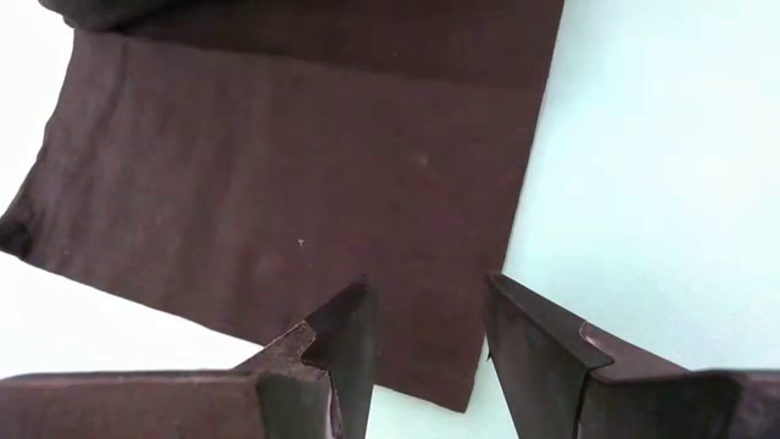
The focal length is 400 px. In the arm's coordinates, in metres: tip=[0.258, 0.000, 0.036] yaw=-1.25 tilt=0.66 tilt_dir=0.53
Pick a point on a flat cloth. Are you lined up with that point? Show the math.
Flat cloth: pixel (305, 194)
Spot straight below the gripper: (437, 304)
Error right in the image ≈ -0.053 m
Error up in the image ≈ 0.045 m
Image right, in the arm's axes = (cos(yaw), sin(yaw)) = (cos(-1.25), sin(-1.25)) = (0.315, -0.949)
Image up, in the arm's axes = (-sin(yaw), cos(yaw)) = (0.949, 0.315)
Move = error right * image right + error up * image up = -0.053 * (0.315, -0.949) + 0.045 * (0.949, 0.315) = (0.026, 0.064) m
New position = tip + move = (0.258, 0.000) + (0.026, 0.064) = (0.284, 0.064) m
Distance to move = sqrt(0.026^2 + 0.064^2) = 0.069 m
Lined up (within 0.02 m)? 0.069 >= 0.02, so no
